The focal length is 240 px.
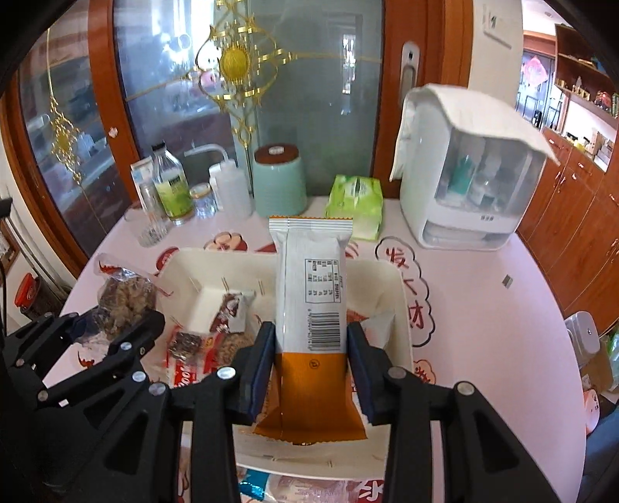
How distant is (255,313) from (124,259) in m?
0.368

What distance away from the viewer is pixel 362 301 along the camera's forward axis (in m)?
0.337

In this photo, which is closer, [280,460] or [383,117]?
[280,460]

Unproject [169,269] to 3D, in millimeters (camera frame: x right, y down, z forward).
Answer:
(-200, 4, 293)

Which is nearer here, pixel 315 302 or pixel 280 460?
pixel 315 302

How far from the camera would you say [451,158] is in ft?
1.002

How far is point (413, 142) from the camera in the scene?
1.192 ft

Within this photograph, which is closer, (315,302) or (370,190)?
(315,302)

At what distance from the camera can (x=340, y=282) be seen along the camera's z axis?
122mm

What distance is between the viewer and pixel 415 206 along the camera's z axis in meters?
0.397

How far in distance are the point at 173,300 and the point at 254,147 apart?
374 mm

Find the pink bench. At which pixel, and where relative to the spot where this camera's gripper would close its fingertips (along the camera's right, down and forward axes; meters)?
(484, 310), offset (0.301, 0.039, 0.197)

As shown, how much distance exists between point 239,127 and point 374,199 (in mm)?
332

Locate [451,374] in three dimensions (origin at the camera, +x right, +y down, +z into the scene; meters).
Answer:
(0.197, 0.151, 0.263)

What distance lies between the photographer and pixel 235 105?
399mm

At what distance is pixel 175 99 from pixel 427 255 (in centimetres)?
63.5

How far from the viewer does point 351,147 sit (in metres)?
0.489

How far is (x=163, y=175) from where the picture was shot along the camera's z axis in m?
0.407
